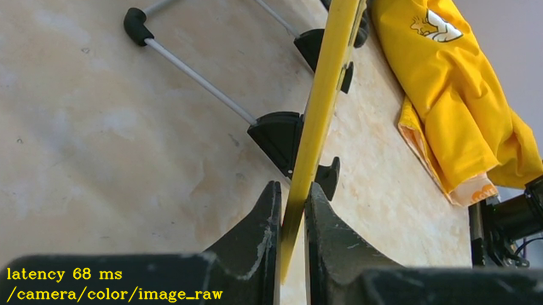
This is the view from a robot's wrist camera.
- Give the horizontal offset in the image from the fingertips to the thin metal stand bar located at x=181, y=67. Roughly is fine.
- Left by 71 mm.
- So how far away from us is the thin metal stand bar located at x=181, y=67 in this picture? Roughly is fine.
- 235 mm.
